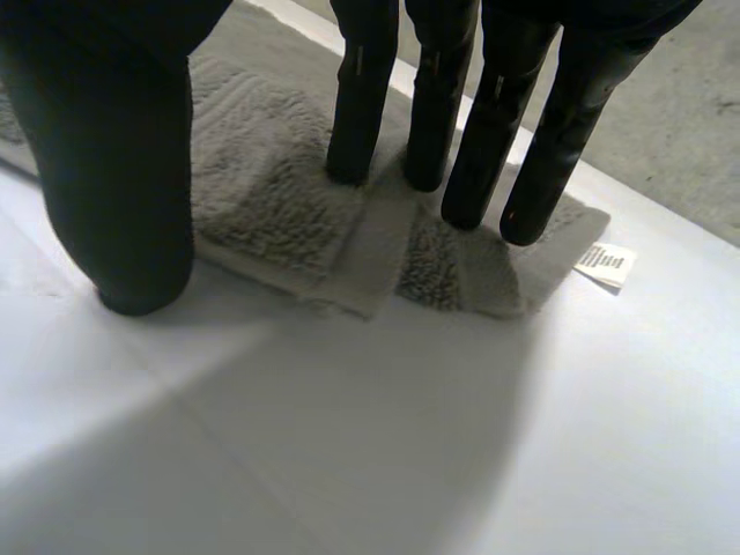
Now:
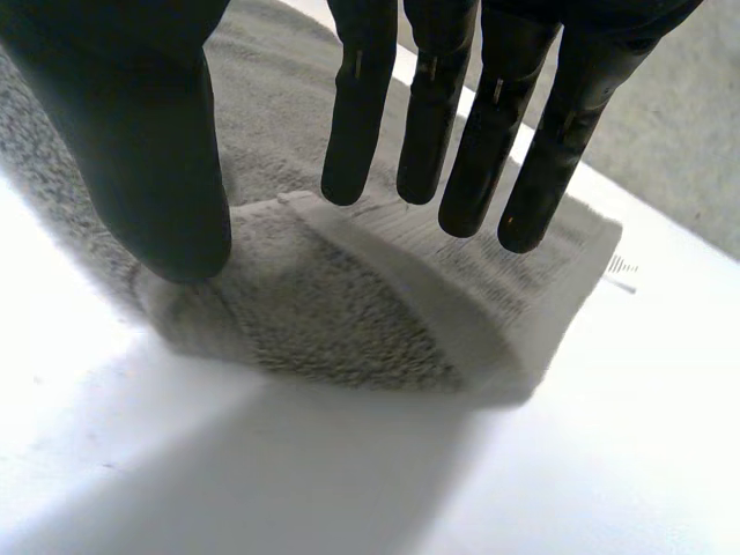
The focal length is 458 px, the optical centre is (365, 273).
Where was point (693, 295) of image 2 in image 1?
[646, 243]
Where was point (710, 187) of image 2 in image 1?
[660, 148]
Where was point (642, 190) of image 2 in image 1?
[592, 156]
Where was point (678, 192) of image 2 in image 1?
[628, 155]
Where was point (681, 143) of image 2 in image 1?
[627, 104]
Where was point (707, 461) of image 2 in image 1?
[661, 395]
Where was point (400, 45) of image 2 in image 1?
hidden
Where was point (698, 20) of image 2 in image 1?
out of view
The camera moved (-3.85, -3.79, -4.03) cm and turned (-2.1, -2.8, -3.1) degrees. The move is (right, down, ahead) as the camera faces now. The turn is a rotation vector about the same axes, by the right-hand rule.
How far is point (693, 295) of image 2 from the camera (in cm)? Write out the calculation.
Match in image 1: (646, 243)
Lens distortion: small
With the camera's turn undone = (646, 243) rotated by (2.1, 2.8, 3.1) degrees = (680, 241)
Shift in y = 241 - 295 = -54 px
Pixels from centre = 241 - 273 = -32 px
Depth = (focal length × move down - pixels from centre × move ahead) / shift = (458 × (-3.79) - (-32) × (-4.03)) / (-54) = (-1735.82 - 128.96) / (-54) = -1864.78 / (-54) = 34.5 cm
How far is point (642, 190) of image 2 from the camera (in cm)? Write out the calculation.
Match in image 1: (592, 156)
Lens distortion: small
With the camera's turn undone = (592, 156) rotated by (2.1, 2.8, 3.1) degrees = (630, 148)
Shift in y = 148 - 190 = -42 px
Pixels from centre = 148 - 273 = -125 px
Depth = (focal length × move down - pixels from centre × move ahead) / shift = (458 × (-3.79) - (-125) × (-4.03)) / (-42) = (-1735.82 - 503.75) / (-42) = -2239.57 / (-42) = 53.3 cm
